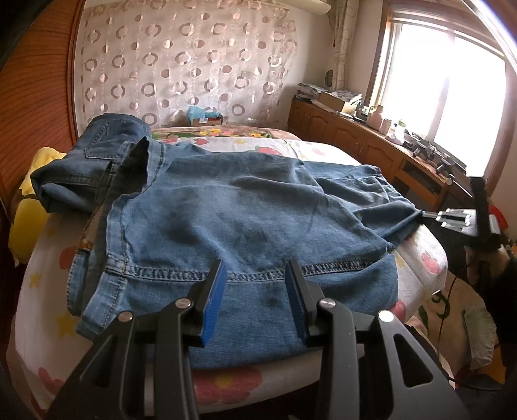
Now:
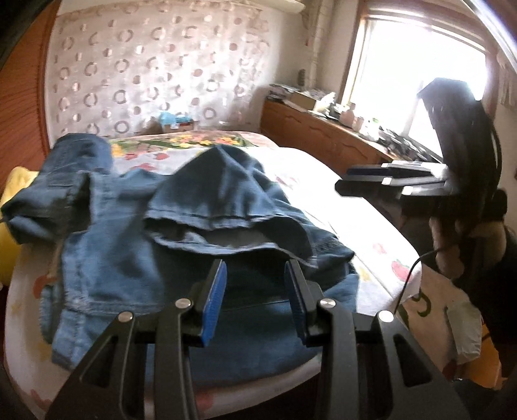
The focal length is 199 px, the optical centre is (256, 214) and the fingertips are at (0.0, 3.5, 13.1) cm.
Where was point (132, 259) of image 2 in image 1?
[185, 227]
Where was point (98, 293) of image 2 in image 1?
[145, 259]
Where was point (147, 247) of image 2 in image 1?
[200, 216]
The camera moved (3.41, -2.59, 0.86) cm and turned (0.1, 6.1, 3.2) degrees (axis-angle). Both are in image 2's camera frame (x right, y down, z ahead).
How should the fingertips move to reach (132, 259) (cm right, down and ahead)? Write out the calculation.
Match in image 1: (185, 227)
Lens distortion: too large to triangulate
Depth by eye ≈ 15.8 cm
Right of the camera ≈ -11.7 cm
Down from the camera ≈ 4.2 cm
From the fingertips = (right, down, depth) - fingertips = (-11.7, 4.2, 15.8) - (0.0, 3.5, 13.1) = (-11.7, 0.7, 2.7) cm
If I closed now, would that point be between the fingertips? no
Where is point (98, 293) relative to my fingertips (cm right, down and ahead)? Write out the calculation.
Match in image 1: (145, 259)
Lens distortion: too large to triangulate
Depth by eye ≈ 12.0 cm
Right of the camera ≈ -13.6 cm
Down from the camera ≈ 6.8 cm
From the fingertips = (right, down, depth) - fingertips = (-13.6, 6.8, 12.0) - (0.0, 3.5, 13.1) = (-13.6, 3.3, -1.1) cm
If I closed now, would that point be between the fingertips? no
